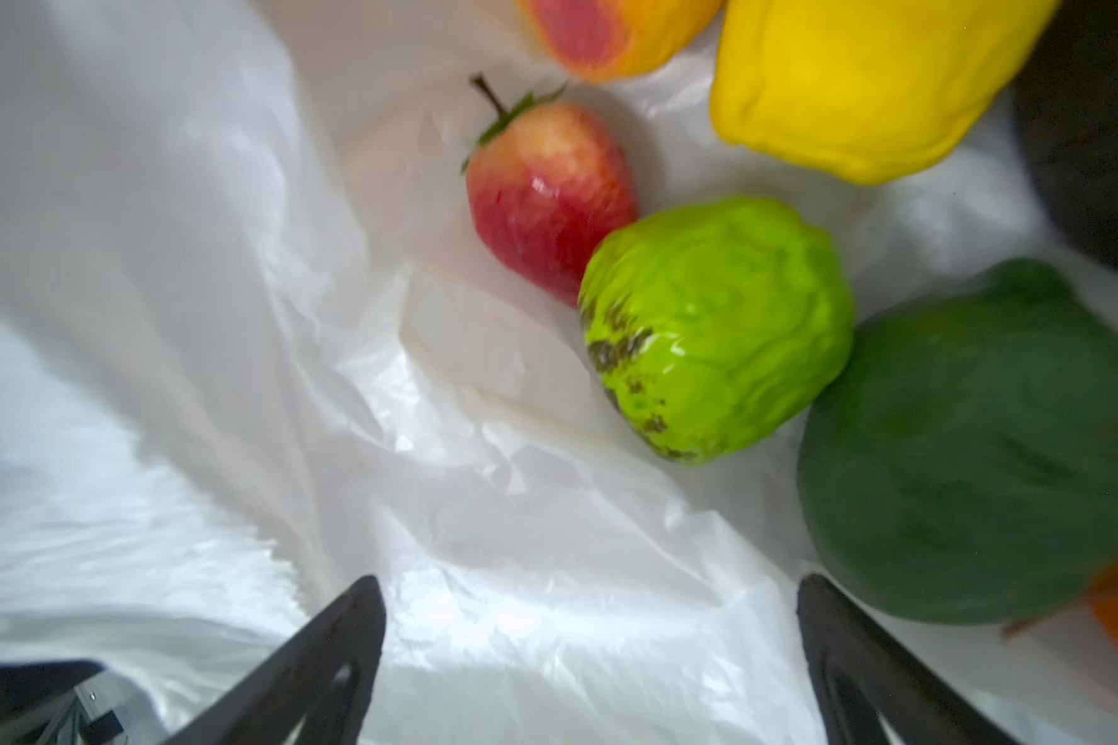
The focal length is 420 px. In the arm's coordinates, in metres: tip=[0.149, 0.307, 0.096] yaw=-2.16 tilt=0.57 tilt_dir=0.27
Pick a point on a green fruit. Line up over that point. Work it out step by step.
Green fruit: pixel (713, 330)
Where the gripper would land: (678, 466)
Error right in the image ≈ 0.021 m
Error up in the image ≈ 0.055 m
Image right, in the arm's axes = (cos(yaw), sin(yaw)) = (cos(-2.16), sin(-2.16)) = (-0.556, -0.831)
Image up, in the arm's axes = (-sin(yaw), cos(yaw)) = (0.831, -0.556)
Move = error right × image right + error up × image up = 0.021 × (-0.556, -0.831) + 0.055 × (0.831, -0.556) = (0.034, -0.048) m
Target = tip + move = (0.149, 0.307) + (0.034, -0.048) = (0.183, 0.259) m
Length of the move = √(0.034² + (-0.048)²) = 0.059 m
Already lined up (within 0.02 m)? 0.059 ≥ 0.02, so no
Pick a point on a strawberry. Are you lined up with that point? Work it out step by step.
Strawberry: pixel (549, 193)
Where the gripper would land: (678, 466)
Error right in the image ≈ -0.034 m
Error up in the image ≈ 0.094 m
Image right, in the arm's axes = (cos(yaw), sin(yaw)) = (cos(-2.16), sin(-2.16)) = (-0.556, -0.831)
Image up, in the arm's axes = (-sin(yaw), cos(yaw)) = (0.831, -0.556)
Move = error right × image right + error up × image up = -0.034 × (-0.556, -0.831) + 0.094 × (0.831, -0.556) = (0.097, -0.024) m
Target = tip + move = (0.149, 0.307) + (0.097, -0.024) = (0.246, 0.283) m
Length of the move = √(0.097² + (-0.024)²) = 0.100 m
Lined up (within 0.02 m)? 0.100 ≥ 0.02, so no
